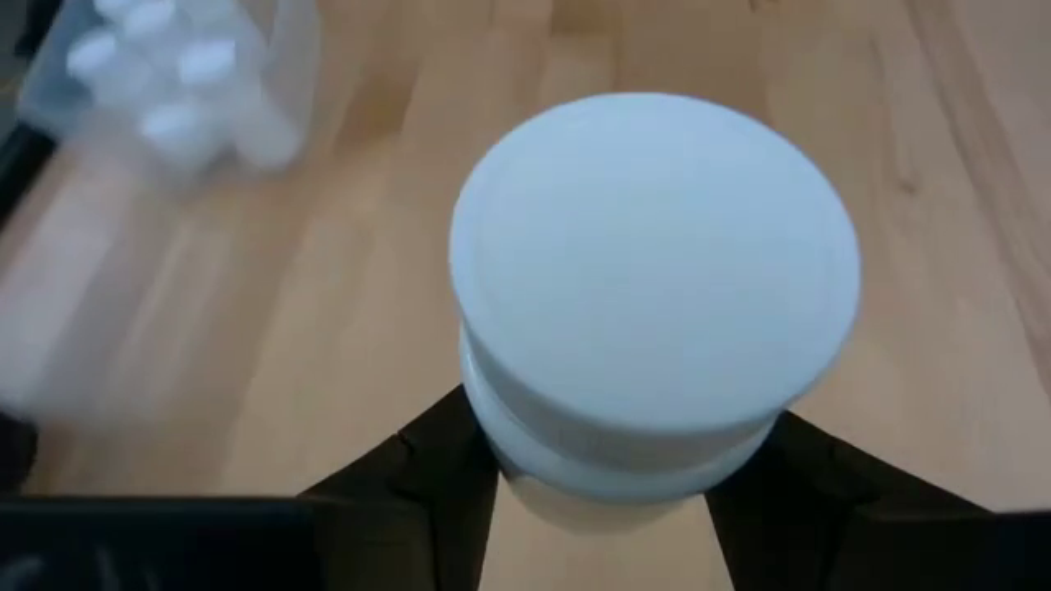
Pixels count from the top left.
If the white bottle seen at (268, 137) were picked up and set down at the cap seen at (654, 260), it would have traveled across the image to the right.
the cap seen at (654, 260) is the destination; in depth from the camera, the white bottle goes closer
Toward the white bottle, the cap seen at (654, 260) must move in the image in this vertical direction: up.
